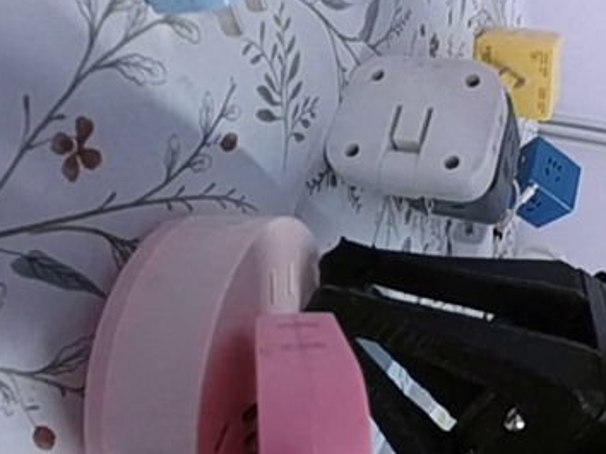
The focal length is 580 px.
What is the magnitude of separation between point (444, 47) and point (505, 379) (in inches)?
10.29

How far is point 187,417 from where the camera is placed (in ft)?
0.366

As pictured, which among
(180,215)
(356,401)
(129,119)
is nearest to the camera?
(356,401)

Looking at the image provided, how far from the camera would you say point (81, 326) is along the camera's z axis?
0.133 m

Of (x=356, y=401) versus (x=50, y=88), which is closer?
(x=356, y=401)

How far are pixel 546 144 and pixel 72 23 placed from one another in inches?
20.03

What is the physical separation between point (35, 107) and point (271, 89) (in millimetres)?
91

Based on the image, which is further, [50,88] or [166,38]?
[166,38]

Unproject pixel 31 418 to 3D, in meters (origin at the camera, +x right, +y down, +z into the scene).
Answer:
(-0.064, 0.044, 0.122)

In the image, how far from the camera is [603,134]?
79.3 cm

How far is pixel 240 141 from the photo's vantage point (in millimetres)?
180

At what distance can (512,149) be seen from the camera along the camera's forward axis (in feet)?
0.937

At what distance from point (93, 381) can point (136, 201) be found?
47 millimetres

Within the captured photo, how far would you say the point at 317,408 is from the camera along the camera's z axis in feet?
0.263

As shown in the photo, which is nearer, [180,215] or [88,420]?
[88,420]

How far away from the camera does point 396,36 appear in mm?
276

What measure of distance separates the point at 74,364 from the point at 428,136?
14.4 centimetres

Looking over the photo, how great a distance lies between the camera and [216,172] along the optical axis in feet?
0.563

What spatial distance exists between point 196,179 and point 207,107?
0.021m

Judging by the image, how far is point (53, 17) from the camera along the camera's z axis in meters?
0.112

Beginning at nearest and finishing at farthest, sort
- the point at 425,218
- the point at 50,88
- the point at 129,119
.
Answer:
the point at 50,88 < the point at 129,119 < the point at 425,218

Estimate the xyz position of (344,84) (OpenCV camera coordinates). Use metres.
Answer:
(0.017, -0.059, 0.235)

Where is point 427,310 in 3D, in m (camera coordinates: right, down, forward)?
(0.032, 0.022, 0.148)
